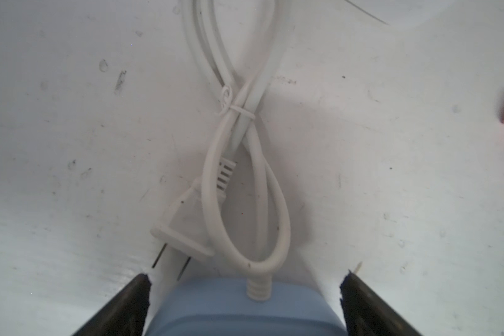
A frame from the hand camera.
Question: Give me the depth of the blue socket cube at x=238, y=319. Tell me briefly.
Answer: Estimated at 8.4 cm.

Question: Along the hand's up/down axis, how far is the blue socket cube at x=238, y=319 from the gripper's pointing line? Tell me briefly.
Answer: A correction of 0.2 cm down.

